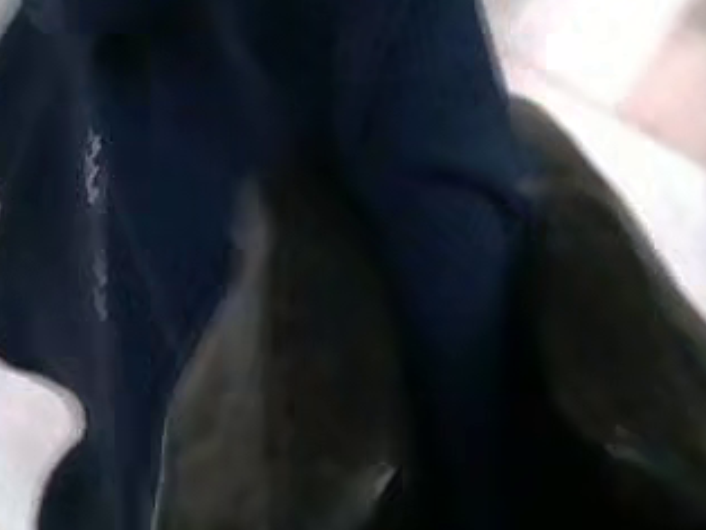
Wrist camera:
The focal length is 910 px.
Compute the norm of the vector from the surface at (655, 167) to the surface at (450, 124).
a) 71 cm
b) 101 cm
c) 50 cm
b
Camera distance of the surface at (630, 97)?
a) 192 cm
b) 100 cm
b
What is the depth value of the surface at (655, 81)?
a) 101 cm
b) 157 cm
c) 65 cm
a
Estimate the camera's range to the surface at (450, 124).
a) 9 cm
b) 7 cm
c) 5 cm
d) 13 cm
b
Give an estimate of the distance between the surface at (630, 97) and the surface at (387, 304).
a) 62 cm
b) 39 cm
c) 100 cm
c
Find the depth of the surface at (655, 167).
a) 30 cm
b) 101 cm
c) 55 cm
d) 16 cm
b
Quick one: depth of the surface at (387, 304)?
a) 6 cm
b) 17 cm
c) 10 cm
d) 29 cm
a
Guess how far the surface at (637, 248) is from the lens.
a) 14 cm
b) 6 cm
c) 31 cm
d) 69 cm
b
